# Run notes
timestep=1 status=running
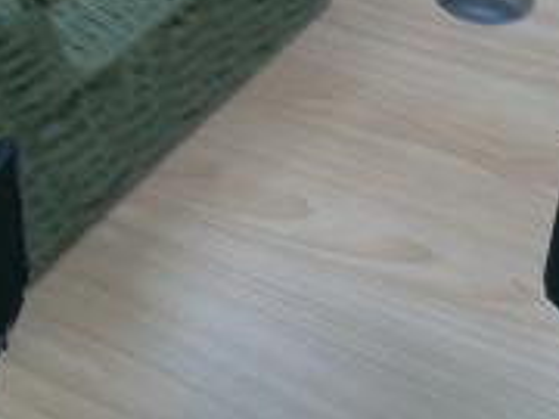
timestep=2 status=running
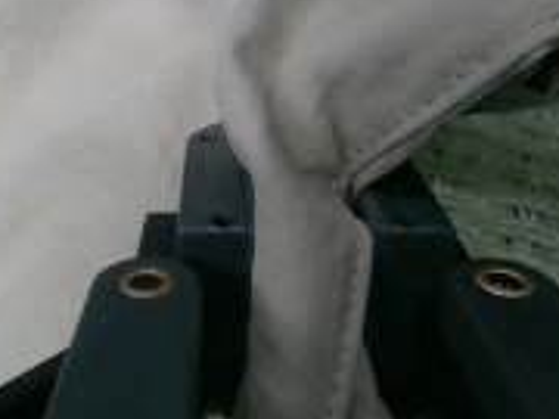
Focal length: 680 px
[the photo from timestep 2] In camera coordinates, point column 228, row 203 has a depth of 3.2 inches.
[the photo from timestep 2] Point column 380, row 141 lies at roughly 3.3 inches from the camera.
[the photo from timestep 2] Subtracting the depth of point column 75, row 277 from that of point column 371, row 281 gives -0.9 inches.
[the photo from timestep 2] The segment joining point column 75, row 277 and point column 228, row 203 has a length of 1.4 inches.
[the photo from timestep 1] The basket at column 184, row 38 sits 10.0 inches from the camera.
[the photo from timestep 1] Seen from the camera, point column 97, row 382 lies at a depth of 8.9 inches.
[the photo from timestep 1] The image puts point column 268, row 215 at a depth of 10.5 inches.
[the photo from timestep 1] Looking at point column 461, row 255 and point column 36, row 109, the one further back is point column 461, row 255.
